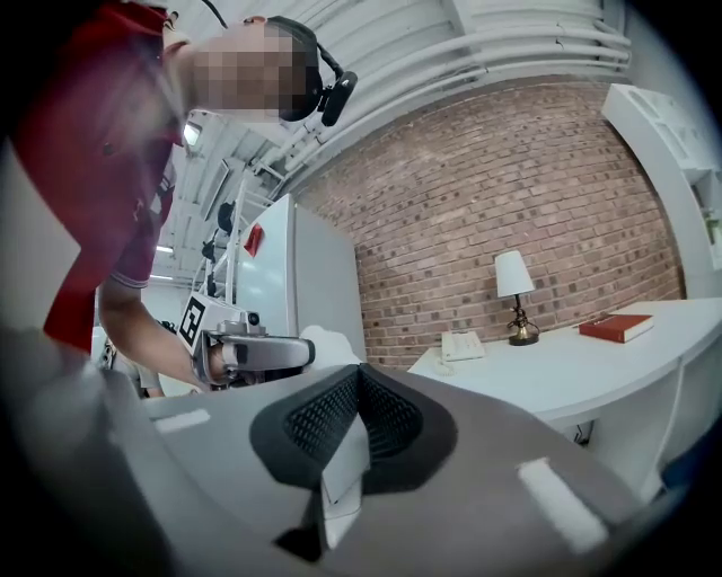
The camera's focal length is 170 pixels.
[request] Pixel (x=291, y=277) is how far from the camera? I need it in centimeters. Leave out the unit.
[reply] 63.0
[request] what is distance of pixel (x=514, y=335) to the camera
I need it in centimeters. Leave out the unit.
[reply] 58.0
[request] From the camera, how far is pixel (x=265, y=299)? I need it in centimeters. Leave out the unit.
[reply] 66.2
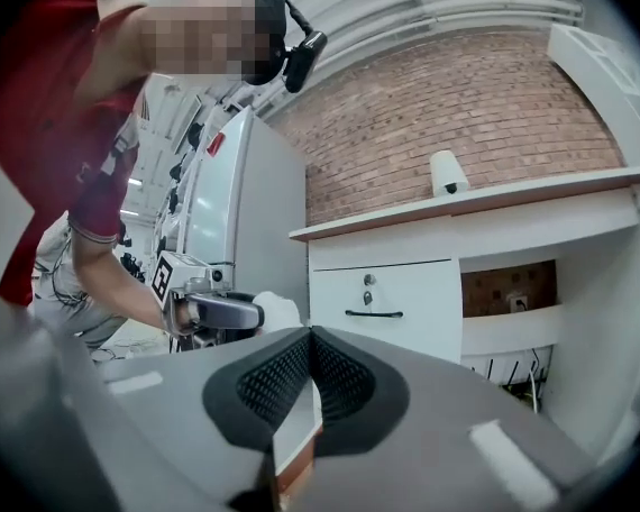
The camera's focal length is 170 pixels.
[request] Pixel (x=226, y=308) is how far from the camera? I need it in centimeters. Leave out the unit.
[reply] 15.7
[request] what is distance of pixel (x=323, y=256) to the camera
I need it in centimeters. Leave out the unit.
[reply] 41.0
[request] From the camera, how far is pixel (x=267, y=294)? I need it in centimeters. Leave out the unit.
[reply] 18.2
